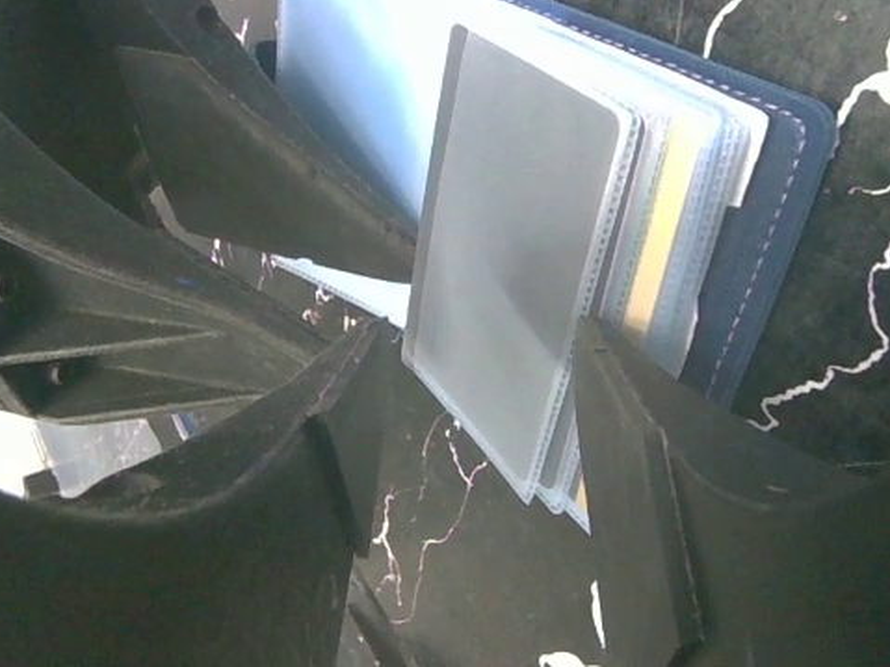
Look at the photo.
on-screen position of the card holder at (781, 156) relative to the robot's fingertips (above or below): above
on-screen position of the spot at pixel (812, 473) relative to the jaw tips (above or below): below
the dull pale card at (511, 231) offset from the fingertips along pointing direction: 2.3 centimeters
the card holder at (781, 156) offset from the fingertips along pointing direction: 0.8 centimeters
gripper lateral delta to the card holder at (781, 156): 4.7 centimeters to the right
